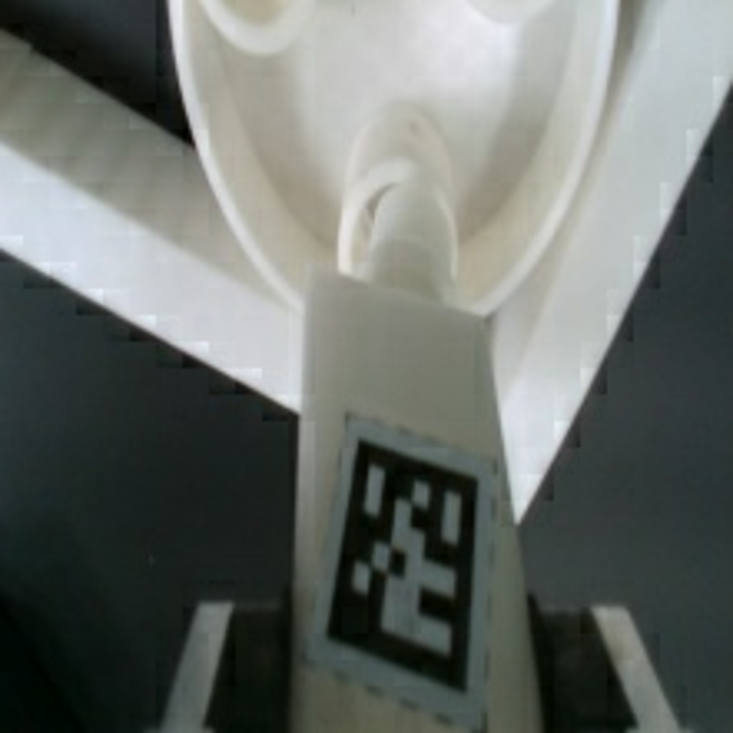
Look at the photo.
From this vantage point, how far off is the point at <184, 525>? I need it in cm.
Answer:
23.1 centimeters.
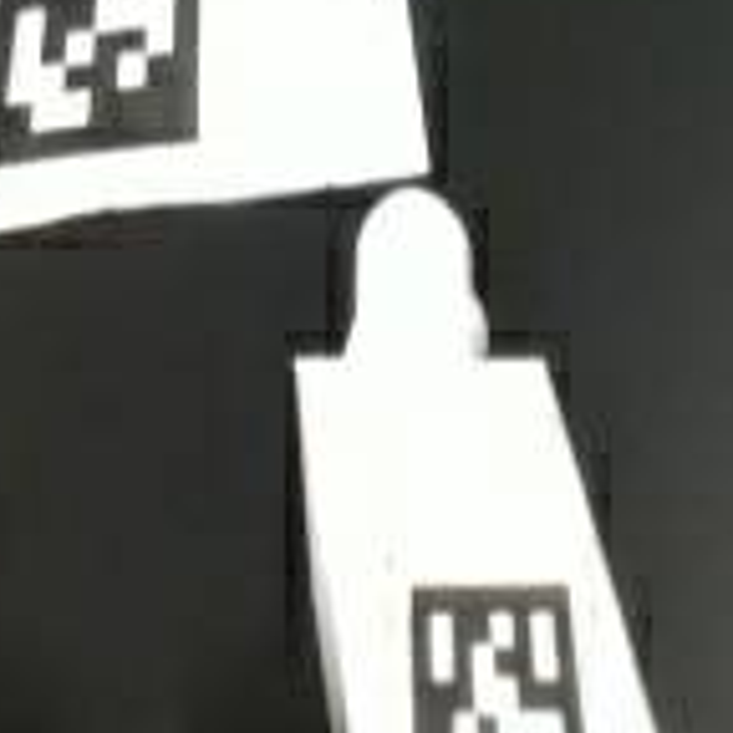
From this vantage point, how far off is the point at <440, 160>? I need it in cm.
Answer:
17.9 centimeters.
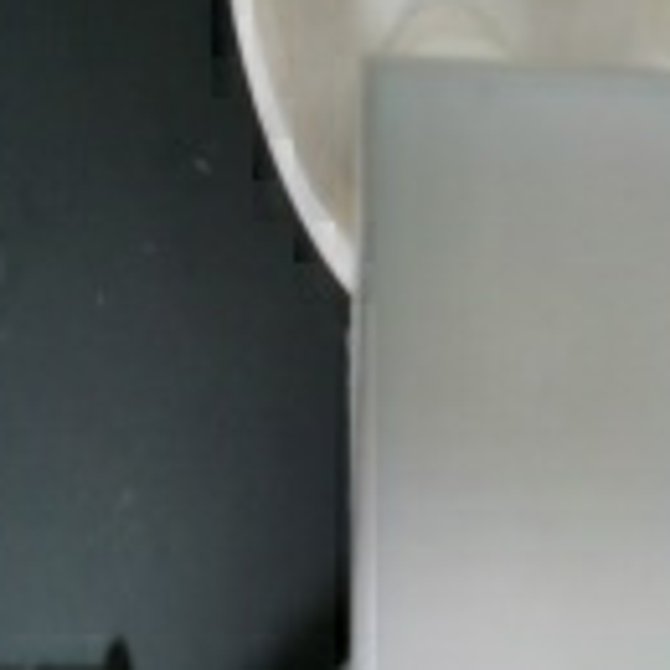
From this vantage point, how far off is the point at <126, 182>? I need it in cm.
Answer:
17.3 centimeters.
